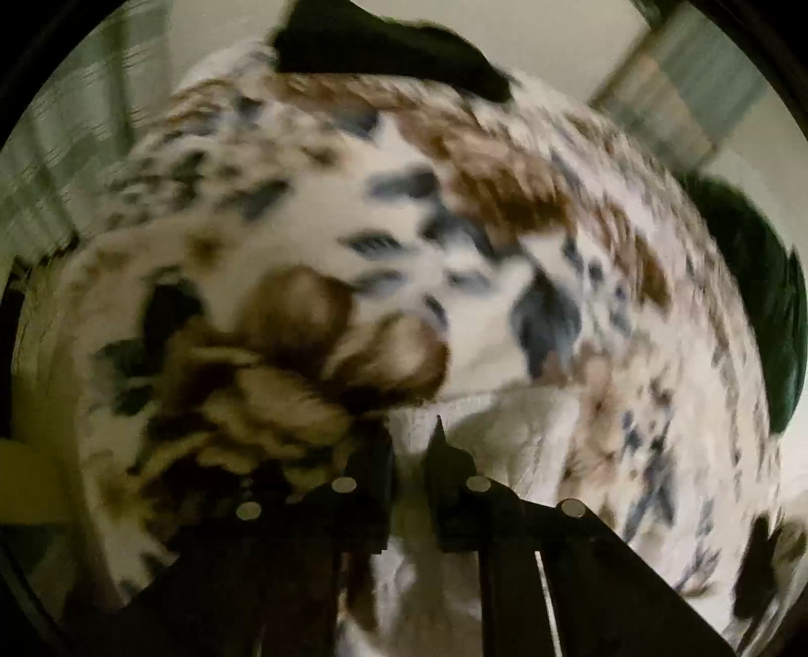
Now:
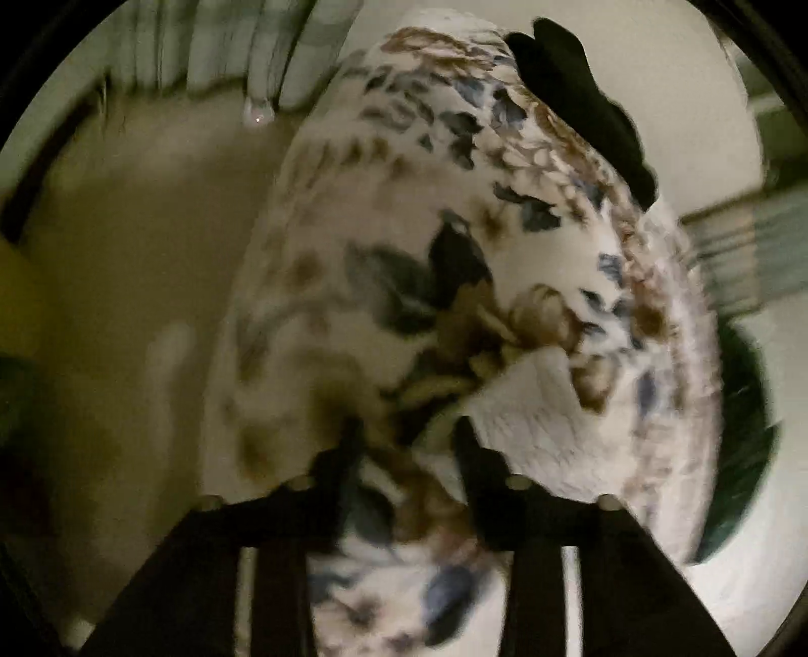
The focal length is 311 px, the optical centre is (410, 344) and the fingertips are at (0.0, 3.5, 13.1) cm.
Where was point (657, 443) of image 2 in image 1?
[618, 373]
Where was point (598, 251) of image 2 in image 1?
[363, 179]
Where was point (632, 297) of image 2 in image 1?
[461, 201]
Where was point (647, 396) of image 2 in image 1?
[552, 320]
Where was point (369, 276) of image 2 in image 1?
[105, 376]
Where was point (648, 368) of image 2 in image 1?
[531, 282]
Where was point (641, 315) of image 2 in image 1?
[495, 213]
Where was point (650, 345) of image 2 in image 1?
[527, 244]
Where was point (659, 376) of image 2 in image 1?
[567, 282]
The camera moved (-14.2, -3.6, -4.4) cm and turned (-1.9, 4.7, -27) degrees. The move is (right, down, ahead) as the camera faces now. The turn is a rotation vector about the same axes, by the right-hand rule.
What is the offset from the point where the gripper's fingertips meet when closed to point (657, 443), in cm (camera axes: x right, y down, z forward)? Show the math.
Match in image 1: (618, 373)
Lens distortion: too large to triangulate
Depth by eye ≈ 19.0 cm
Right of the camera ≈ 20.8 cm
Down from the camera ≈ 8.4 cm
Offset = (right, down, depth) - fingertips = (20.8, 8.4, 19.0) - (0.0, 3.5, 13.1) = (20.8, 4.9, 5.9) cm
Is that point where the fingertips would close? no
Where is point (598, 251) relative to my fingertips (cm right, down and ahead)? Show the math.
Match in image 1: (363, 179)
Lens distortion: too large to triangulate
Depth by eye ≈ 18.8 cm
Right of the camera ≈ 13.6 cm
Down from the camera ≈ -6.7 cm
Offset = (right, down, depth) - fingertips = (13.6, -6.7, 18.8) - (0.0, 3.5, 13.1) = (13.6, -10.2, 5.7) cm
Is that point where the fingertips would close? no
